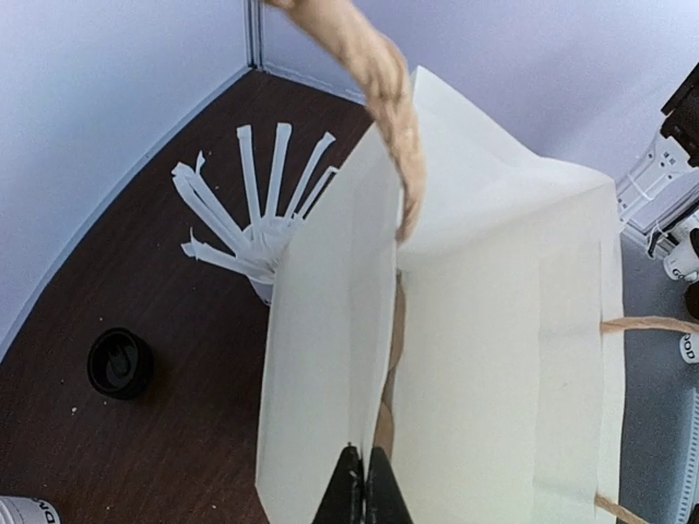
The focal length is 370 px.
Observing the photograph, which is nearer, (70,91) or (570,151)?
(70,91)

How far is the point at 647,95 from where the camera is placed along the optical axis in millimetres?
458

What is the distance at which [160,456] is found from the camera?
379 millimetres

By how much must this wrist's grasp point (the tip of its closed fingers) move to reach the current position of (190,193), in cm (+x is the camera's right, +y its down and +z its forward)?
(-16.6, -13.0, 23.6)

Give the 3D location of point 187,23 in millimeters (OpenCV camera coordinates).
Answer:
(-316, -458, 518)

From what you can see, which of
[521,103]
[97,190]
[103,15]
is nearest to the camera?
[103,15]

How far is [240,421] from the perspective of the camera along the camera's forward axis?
418 millimetres

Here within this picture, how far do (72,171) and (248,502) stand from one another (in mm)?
550

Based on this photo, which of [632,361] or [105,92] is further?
[632,361]

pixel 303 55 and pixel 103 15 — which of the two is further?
pixel 303 55

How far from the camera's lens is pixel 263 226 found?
1.366ft

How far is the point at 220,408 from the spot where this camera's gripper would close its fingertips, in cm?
39.2

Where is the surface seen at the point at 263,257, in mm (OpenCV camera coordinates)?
(-107, -18, 403)

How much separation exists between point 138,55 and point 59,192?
258 mm

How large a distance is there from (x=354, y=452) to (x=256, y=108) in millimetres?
724

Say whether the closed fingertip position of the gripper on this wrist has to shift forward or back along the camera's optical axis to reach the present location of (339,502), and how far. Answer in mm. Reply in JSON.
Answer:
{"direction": "back", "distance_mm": 28}

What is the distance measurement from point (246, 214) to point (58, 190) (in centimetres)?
32.0

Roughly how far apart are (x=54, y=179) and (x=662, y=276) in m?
1.17

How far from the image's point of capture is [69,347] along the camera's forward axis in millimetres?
415

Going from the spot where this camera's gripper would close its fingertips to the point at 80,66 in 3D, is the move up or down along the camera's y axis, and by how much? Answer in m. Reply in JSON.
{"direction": "up", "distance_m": 0.352}

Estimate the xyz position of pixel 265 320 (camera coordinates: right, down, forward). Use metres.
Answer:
(-0.126, 0.064, 0.482)

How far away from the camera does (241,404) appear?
0.43 meters

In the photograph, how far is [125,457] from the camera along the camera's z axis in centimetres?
36.8

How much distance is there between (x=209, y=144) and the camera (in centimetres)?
61.1

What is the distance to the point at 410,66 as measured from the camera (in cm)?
64.3

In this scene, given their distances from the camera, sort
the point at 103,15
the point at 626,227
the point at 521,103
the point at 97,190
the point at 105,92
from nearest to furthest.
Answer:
1. the point at 103,15
2. the point at 105,92
3. the point at 97,190
4. the point at 521,103
5. the point at 626,227

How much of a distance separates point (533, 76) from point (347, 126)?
1.202 ft
